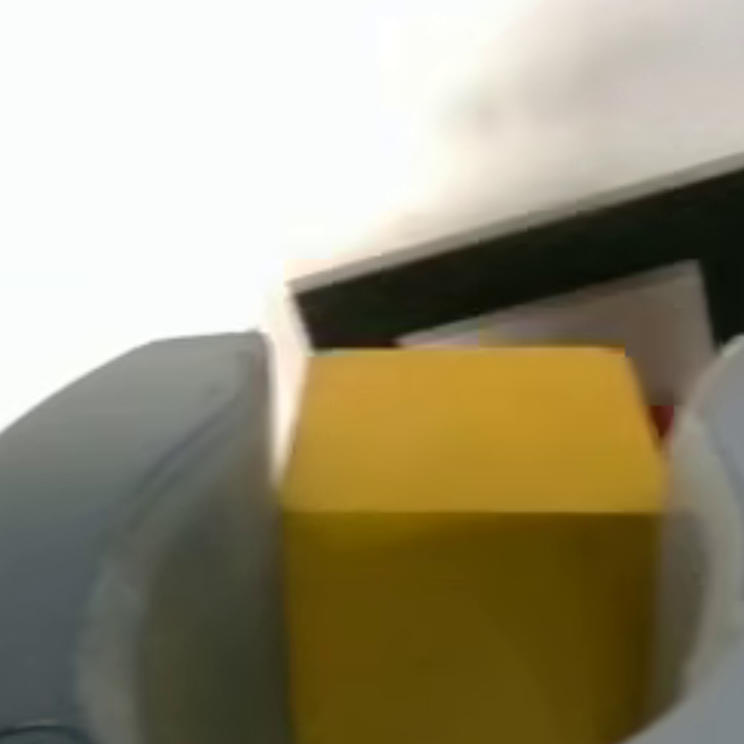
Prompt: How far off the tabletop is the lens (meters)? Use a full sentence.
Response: The lens's height over the tabletop is 0.232 m.

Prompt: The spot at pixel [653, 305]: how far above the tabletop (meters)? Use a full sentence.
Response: The spot at pixel [653, 305] is 0.000 m above the tabletop.

